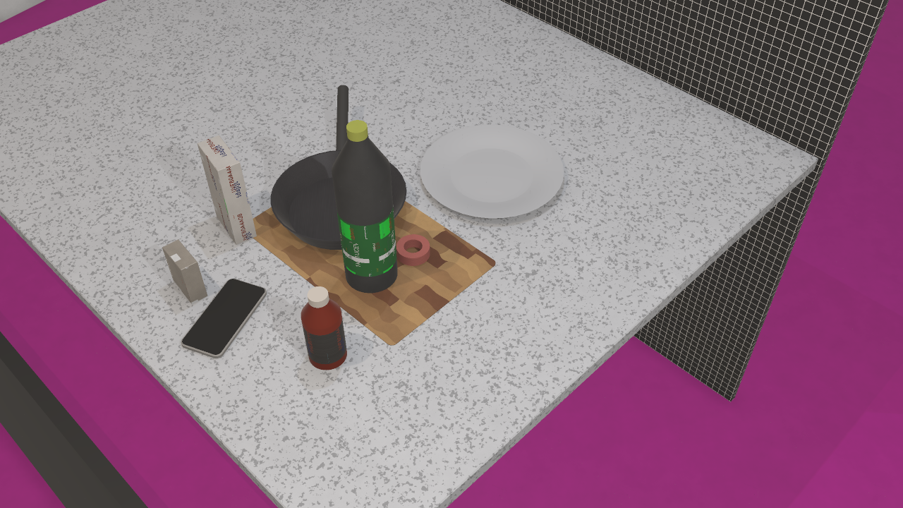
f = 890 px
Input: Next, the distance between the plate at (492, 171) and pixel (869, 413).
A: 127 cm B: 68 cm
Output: A: 127 cm
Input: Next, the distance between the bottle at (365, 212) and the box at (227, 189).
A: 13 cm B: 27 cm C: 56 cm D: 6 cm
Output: B: 27 cm
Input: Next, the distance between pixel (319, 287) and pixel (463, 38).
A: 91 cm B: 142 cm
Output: A: 91 cm
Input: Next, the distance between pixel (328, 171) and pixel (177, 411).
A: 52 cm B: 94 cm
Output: B: 94 cm
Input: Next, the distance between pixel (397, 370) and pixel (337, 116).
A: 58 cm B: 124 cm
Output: A: 58 cm
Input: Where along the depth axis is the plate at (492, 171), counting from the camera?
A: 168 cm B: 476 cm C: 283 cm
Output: A: 168 cm
